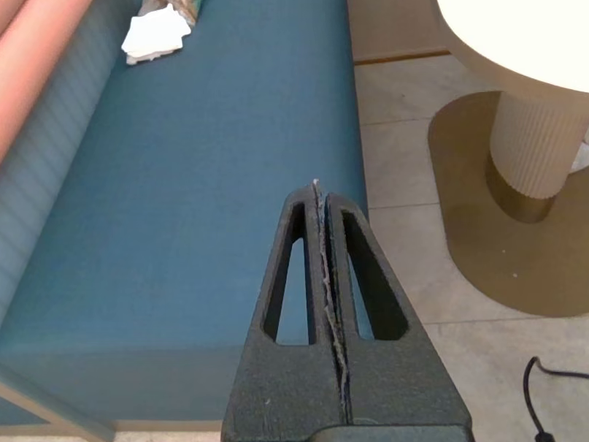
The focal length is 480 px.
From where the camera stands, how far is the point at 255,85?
0.875 meters

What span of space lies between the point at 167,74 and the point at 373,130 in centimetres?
67.9

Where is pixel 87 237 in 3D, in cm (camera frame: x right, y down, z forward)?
(-31.3, 2.4, 70.7)

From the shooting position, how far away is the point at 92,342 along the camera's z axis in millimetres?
593

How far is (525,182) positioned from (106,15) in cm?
99.2

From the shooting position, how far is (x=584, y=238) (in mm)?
1108

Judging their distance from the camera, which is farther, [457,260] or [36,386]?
[457,260]

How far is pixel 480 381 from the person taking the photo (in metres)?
0.955

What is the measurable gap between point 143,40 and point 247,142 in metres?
0.429

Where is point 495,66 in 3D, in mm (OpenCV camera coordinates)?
(161, -123, 385)

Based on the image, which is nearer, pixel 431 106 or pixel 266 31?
pixel 266 31

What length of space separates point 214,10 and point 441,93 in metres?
0.751

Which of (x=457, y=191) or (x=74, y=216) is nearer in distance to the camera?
(x=74, y=216)

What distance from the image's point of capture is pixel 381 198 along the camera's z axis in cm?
126.0

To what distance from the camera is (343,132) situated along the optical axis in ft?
2.501

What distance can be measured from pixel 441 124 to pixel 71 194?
103.1 cm

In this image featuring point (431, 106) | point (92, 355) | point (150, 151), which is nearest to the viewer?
point (92, 355)

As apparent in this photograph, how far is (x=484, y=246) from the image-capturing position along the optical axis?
44.66 inches

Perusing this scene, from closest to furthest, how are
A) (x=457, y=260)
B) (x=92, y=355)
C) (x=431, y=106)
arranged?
(x=92, y=355) < (x=457, y=260) < (x=431, y=106)

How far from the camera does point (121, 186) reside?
76.4cm

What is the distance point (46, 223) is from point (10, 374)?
23.2cm

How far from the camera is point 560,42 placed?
0.397 metres

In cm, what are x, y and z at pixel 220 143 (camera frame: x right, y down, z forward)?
(-12.3, -12.9, 79.0)
